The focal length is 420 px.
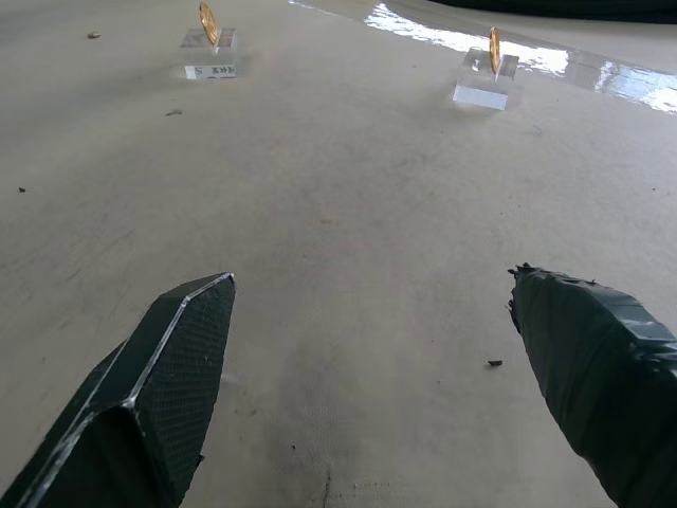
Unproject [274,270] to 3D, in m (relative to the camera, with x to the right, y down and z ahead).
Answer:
(-0.021, 0.006, 0.148)

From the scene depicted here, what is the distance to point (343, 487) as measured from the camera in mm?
101

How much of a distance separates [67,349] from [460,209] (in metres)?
0.149

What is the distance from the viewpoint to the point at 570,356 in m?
0.077

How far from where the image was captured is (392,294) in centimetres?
14.0

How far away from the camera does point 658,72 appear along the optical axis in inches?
10.64

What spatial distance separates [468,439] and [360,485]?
0.030 m

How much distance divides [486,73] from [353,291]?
0.160m

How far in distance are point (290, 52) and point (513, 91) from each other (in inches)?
5.53

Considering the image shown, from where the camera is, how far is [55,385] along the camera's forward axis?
0.391 feet

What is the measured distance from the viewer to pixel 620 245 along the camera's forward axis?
0.158m

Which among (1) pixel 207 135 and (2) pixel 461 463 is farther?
(1) pixel 207 135

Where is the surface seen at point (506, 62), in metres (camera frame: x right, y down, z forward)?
(0.098, -0.109, 0.234)

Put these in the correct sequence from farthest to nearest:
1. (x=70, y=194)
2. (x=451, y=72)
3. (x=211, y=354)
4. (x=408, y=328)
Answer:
(x=451, y=72) > (x=70, y=194) > (x=408, y=328) > (x=211, y=354)

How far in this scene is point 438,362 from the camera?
12.3 cm

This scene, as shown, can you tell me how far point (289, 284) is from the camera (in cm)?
14.3

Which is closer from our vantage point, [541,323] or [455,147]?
[541,323]

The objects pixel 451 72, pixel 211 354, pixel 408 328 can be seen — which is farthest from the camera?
pixel 451 72

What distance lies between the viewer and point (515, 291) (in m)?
0.101

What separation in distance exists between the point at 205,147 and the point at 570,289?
171 mm

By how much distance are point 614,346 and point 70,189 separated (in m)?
0.201

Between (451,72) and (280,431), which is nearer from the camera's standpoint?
(280,431)

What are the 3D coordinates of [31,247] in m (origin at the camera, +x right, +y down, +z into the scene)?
(-0.116, -0.003, 0.157)
